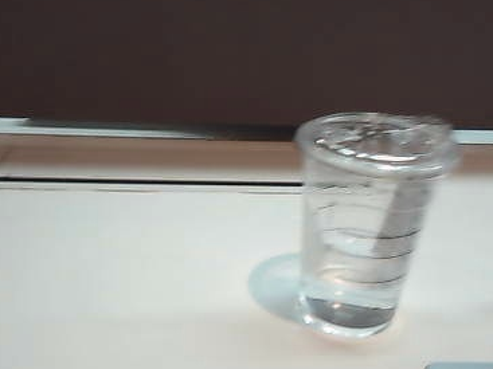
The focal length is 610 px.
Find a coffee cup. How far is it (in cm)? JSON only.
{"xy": [371, 224], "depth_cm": 35.4}
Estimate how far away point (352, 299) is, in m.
0.39
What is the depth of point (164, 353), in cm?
37.5
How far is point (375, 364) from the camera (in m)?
0.38
